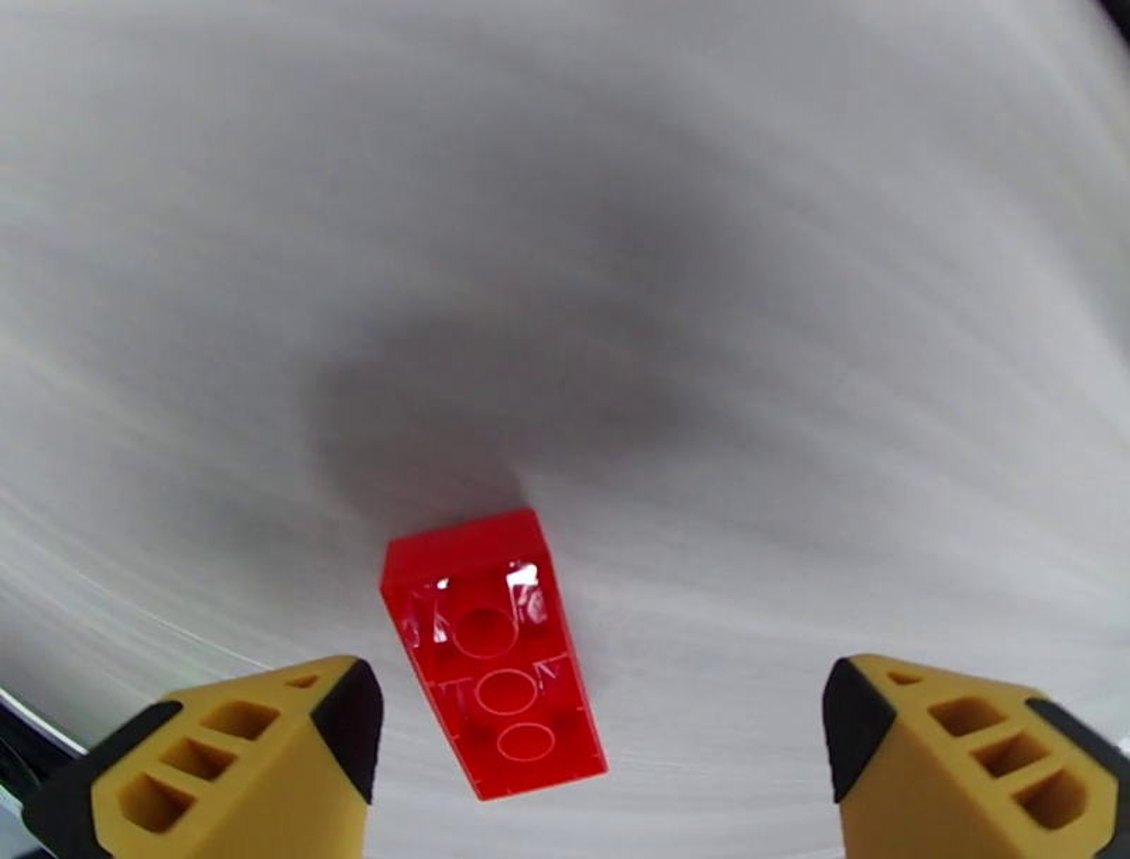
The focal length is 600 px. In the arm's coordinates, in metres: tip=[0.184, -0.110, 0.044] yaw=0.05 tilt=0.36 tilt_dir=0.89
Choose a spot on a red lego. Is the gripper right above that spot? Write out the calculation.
Red lego: at (492, 650)
Where the gripper would land: (572, 657)
Error right in the image ≈ -0.015 m
Error up in the image ≈ 0.004 m
Image right, in the arm's axes = (cos(yaw), sin(yaw)) = (cos(0.05), sin(0.05)) = (0.999, 0.050)
Image up, in the arm's axes = (-sin(yaw), cos(yaw)) = (-0.050, 0.999)
Move = error right × image right + error up × image up = -0.015 × (0.999, 0.050) + 0.004 × (-0.050, 0.999) = (-0.015, 0.003) m
Target = tip + move = (0.184, -0.110) + (-0.015, 0.003) = (0.169, -0.107) m
Length of the move = √((-0.015)² + 0.003²) = 0.015 m
Lined up (within 0.02 m)? 0.015 < 0.02, so yes
